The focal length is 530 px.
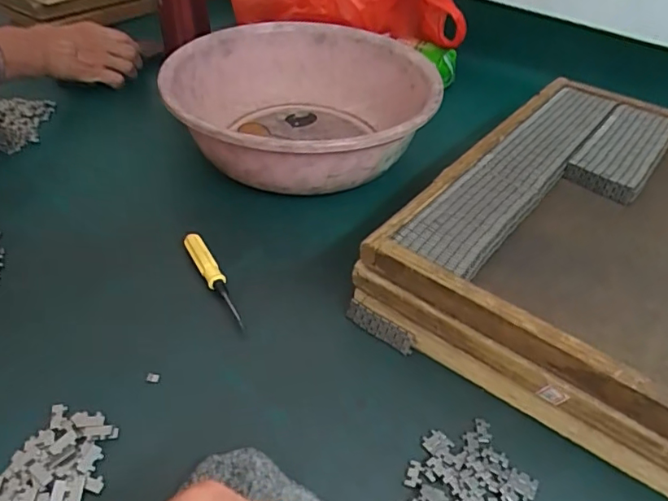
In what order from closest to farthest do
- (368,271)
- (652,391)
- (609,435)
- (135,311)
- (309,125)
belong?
(652,391) → (609,435) → (368,271) → (135,311) → (309,125)

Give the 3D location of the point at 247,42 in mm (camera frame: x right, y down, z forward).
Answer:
(-107, -259, 663)

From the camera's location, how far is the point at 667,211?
46.8cm

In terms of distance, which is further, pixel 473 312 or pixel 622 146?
pixel 622 146

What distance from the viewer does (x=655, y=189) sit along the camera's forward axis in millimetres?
490

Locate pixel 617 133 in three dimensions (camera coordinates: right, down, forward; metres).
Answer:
(0.288, -0.119, 0.541)

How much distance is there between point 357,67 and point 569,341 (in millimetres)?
469

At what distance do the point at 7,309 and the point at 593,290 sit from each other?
0.471m

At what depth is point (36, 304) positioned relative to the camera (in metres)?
0.459

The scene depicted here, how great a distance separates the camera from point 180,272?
1.592ft

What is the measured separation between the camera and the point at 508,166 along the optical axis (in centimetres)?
48.8

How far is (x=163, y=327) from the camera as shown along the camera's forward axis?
0.435m

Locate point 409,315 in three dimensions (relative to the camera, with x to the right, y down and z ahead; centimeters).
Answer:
(5.7, 5.0, 40.4)

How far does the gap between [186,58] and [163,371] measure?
368 mm

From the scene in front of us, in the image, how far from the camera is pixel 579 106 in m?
0.579

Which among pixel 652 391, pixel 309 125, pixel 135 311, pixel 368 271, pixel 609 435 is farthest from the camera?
pixel 309 125

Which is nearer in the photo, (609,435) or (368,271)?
(609,435)

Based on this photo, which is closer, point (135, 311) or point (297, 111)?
point (135, 311)

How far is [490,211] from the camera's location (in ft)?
1.414

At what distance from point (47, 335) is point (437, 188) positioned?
344mm

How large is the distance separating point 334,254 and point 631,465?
0.283 m

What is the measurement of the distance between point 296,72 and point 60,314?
0.424 m

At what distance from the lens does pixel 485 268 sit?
0.409 meters
